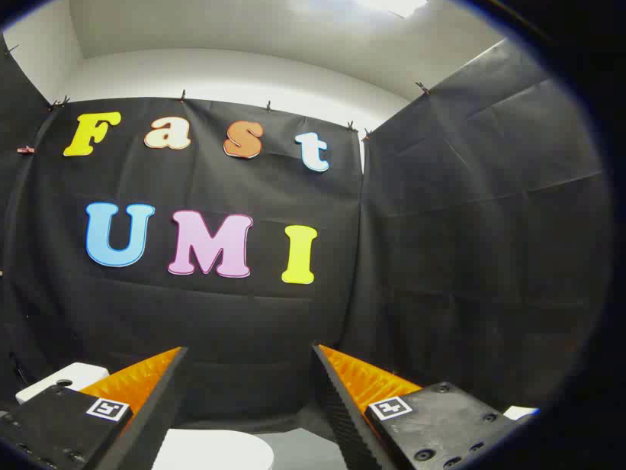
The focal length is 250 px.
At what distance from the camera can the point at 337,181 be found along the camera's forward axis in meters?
1.434

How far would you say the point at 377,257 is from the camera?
1.239 m

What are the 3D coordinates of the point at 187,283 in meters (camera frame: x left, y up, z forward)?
(0.503, -0.228, 0.909)

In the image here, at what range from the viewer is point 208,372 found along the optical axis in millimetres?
849

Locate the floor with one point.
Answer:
(309, 465)

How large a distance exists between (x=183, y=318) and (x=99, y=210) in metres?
0.690

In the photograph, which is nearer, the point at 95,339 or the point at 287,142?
the point at 95,339

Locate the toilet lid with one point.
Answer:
[211, 458]

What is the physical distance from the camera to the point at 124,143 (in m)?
0.964

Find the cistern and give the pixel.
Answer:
[62,379]

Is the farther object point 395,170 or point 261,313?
point 395,170

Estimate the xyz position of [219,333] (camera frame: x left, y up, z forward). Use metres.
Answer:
(0.373, -0.471, 0.912)

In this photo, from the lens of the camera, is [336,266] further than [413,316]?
Yes

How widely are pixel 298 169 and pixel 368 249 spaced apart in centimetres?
61.6

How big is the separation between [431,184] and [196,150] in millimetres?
1164

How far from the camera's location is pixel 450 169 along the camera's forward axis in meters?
0.954

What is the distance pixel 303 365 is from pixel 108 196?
4.370 ft

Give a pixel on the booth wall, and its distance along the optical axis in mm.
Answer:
(233, 320), 954 mm

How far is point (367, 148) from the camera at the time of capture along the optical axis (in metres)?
1.577

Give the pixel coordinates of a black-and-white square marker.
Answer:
[109,408]

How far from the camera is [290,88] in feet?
5.822

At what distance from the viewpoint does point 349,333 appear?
3.831 ft
